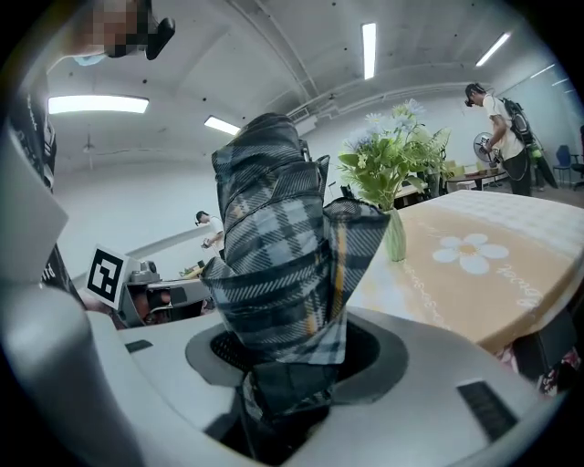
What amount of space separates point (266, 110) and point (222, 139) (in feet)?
3.54

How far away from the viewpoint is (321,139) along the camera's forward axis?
8.714 feet

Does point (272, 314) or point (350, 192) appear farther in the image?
point (350, 192)

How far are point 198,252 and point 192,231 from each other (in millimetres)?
432

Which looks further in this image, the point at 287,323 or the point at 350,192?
the point at 350,192

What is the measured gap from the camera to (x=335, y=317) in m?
0.07

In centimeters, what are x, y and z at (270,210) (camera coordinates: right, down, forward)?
(-1.1, -1.0, 6.3)

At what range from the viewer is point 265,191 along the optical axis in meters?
0.07

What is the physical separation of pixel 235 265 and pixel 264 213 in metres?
0.03

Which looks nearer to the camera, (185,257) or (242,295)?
(242,295)

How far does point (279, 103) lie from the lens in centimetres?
206.9

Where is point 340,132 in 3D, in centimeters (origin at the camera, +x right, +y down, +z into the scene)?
(94.8, -206.1, 243.3)

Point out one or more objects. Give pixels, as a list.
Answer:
- folded dark plaid umbrella (283, 254)

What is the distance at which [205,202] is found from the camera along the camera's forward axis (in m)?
2.68

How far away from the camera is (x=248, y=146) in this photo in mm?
67

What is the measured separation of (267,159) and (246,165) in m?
0.01

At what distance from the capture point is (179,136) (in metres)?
1.70

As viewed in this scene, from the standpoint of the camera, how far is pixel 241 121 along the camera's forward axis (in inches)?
86.19
